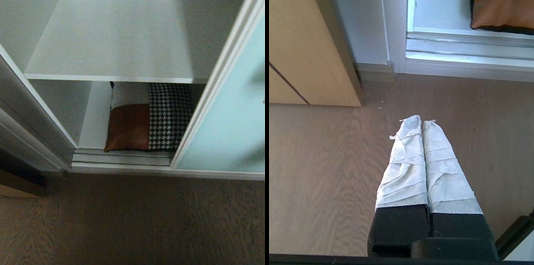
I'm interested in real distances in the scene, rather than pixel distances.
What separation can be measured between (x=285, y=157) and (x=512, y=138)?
667 millimetres

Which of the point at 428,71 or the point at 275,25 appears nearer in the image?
the point at 275,25

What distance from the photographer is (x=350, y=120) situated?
0.717 m

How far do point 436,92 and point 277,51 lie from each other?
0.459 m

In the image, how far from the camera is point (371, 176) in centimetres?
67.3

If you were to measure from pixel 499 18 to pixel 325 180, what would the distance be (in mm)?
641

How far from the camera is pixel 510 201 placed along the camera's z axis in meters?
0.661

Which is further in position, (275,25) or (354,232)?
(354,232)

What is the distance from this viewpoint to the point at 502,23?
63.9cm

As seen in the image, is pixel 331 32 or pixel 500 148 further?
pixel 500 148

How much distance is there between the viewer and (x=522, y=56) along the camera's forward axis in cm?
70.7

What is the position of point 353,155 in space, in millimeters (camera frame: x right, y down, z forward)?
(-139, 67, 688)

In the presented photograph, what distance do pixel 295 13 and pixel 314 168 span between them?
0.438m

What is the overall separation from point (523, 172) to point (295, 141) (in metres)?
0.664

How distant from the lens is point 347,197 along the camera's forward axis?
2.150ft

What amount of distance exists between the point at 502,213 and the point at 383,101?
46.4cm

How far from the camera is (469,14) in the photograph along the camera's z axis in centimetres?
73.4

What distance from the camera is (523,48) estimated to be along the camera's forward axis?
0.713 m

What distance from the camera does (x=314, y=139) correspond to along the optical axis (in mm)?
697

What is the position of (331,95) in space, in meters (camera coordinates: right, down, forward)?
(-0.187, -0.098, 0.638)

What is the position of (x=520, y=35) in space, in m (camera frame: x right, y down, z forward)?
(0.351, -0.287, 0.713)
